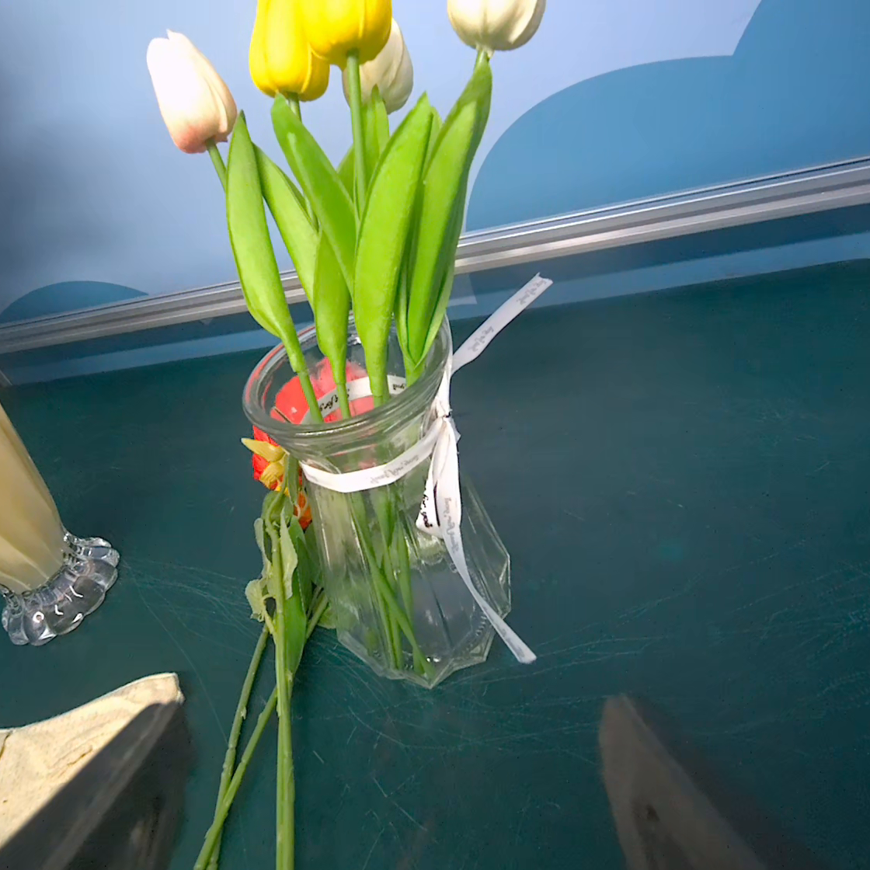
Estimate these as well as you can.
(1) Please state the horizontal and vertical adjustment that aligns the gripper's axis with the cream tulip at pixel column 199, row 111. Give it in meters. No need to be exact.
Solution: To line the gripper up with the cream tulip at pixel column 199, row 111 in its own frame, it should move 0.09 meters to the left and 0.11 meters up.
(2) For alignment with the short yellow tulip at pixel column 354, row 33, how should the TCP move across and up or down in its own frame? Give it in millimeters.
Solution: To line the gripper up with the short yellow tulip at pixel column 354, row 33 in its own frame, it should move 13 millimeters to the left and 128 millimeters up.
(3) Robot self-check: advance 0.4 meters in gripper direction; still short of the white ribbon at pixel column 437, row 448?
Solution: Nope.
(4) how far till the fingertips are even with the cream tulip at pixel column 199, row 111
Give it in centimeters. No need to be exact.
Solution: 22 centimeters more.
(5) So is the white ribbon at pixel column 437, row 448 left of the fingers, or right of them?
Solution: Right, that's it.
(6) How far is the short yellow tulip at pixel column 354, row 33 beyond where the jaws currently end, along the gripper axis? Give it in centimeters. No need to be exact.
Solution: 18 centimeters along the approach axis.
